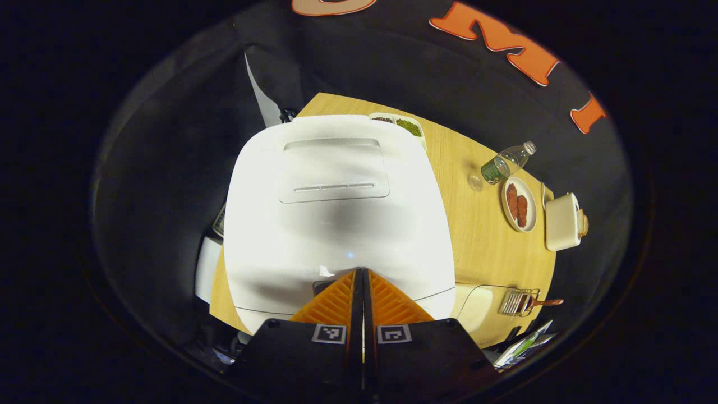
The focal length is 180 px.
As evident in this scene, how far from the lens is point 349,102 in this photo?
49.4cm

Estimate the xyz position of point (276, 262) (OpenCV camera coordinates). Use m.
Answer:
(-0.074, 0.060, 0.142)

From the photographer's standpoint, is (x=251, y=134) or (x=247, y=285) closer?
(x=247, y=285)

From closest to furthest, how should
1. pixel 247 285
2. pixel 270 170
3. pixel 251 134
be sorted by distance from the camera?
pixel 247 285 < pixel 270 170 < pixel 251 134

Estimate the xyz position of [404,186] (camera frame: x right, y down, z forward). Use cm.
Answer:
(4.6, -2.1, 17.9)

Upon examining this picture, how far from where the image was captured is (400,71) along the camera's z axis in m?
0.37

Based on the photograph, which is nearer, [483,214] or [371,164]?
[371,164]

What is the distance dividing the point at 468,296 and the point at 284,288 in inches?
15.99

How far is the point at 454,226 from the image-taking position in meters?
0.37

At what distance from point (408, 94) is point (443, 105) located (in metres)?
0.12

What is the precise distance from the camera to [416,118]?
499mm

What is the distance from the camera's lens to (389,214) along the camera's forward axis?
0.17 metres

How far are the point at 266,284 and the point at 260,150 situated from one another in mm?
161

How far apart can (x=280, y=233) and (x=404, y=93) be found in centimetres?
55.8

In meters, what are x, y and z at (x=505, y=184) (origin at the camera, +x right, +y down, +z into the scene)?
(0.468, -0.072, 0.429)

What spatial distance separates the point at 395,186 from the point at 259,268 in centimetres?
16.0

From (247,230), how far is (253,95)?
3.049 feet

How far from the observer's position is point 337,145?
0.625 feet

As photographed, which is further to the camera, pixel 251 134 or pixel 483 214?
pixel 251 134

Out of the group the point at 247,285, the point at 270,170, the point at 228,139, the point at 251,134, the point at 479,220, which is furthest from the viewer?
the point at 251,134

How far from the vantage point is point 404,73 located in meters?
0.37

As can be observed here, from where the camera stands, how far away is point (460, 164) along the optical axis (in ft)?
1.47

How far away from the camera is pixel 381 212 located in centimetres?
16.4
